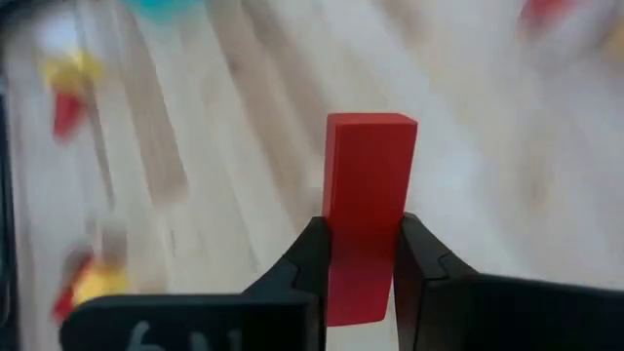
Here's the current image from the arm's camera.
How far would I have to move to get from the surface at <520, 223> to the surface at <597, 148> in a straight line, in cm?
Close to 8.7 centimeters.
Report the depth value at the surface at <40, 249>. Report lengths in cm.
Roughly 36.2 centimeters.
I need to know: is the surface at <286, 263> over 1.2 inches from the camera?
Yes
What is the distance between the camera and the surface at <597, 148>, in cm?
I'd estimate 25.1 centimeters.
